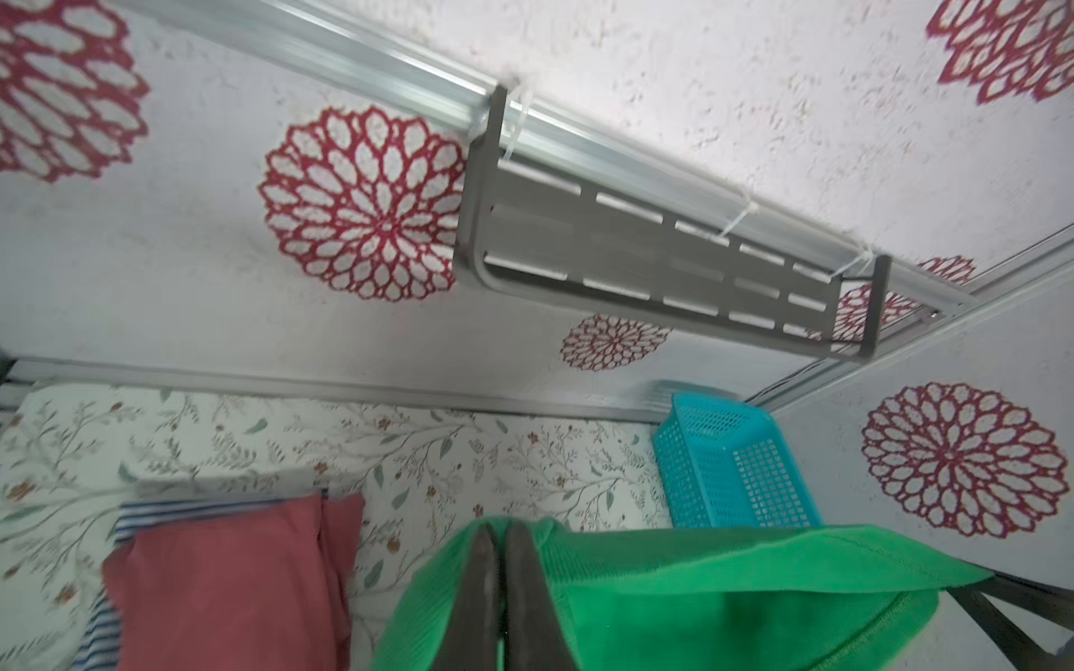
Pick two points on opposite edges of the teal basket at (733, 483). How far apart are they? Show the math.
Actual span ~ 25.4 cm
Edges: (657, 460), (793, 460)
Span in pixels = 793 - 657 = 136 px
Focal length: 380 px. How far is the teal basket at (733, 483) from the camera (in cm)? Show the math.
Distance from the camera = focal length * actual span / span in pixels = 380 * 25.4 / 136 = 71.0 cm
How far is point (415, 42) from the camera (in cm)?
22.8
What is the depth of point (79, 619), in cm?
33.1
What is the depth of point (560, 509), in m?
0.560
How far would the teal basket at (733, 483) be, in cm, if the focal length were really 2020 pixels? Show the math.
Distance from the camera = focal length * actual span / span in pixels = 2020 * 25.4 / 136 = 377.3 cm
